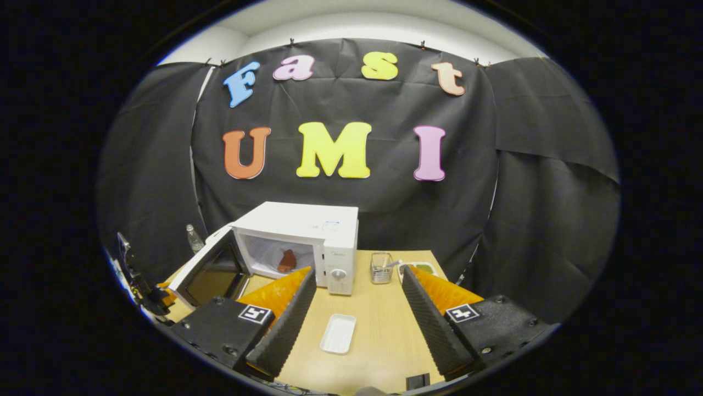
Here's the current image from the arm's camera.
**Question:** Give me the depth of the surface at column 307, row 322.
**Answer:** It's 38.7cm away.

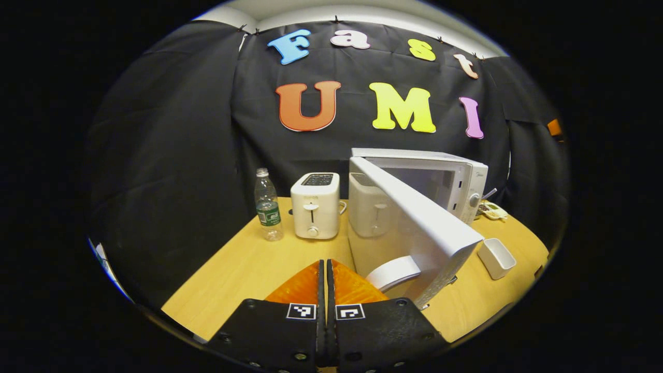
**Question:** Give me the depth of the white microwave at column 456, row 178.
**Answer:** It's 35.3cm away.

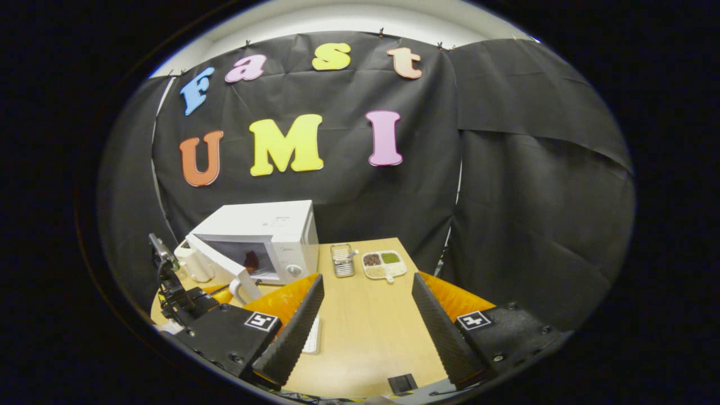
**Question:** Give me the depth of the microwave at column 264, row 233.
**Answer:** It's 43.9cm away.

